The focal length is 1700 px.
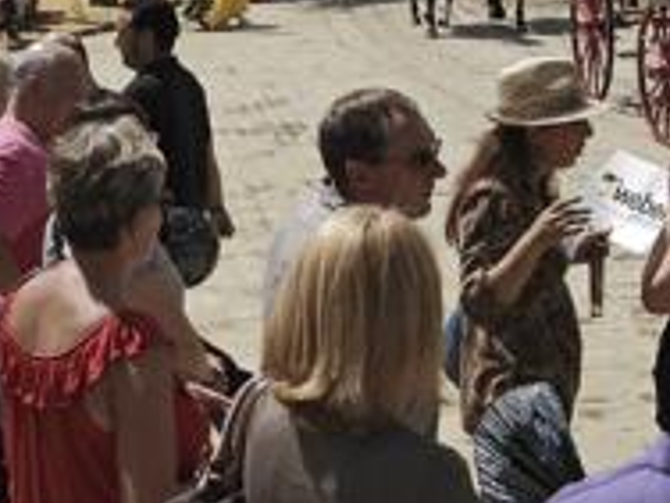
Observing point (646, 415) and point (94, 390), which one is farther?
point (646, 415)

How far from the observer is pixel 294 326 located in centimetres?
260

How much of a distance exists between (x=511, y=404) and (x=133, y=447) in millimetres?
1012

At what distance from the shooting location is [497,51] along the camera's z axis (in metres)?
17.6

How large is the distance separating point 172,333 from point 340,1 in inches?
835

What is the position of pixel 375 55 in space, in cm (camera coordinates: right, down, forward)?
(42, -206, 1801)

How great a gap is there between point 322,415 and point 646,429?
445 cm

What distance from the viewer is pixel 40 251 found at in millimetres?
4686

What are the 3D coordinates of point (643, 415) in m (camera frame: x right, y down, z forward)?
(1.23, 0.66, 6.99)

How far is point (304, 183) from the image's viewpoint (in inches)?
456

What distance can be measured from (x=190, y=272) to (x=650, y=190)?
1575 mm

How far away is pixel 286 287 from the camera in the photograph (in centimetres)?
263

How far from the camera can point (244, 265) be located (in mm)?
9626

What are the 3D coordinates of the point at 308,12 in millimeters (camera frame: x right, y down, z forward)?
(-372, -3221, 23026)

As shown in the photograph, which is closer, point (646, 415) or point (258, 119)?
point (646, 415)

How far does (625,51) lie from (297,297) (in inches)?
607

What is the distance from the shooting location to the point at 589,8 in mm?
14070

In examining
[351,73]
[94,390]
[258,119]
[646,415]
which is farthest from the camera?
[351,73]

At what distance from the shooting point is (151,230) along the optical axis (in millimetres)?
3222

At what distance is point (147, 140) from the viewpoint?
3.26 metres

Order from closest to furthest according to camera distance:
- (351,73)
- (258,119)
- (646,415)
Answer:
(646,415) → (258,119) → (351,73)

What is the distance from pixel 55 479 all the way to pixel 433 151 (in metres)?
1.16
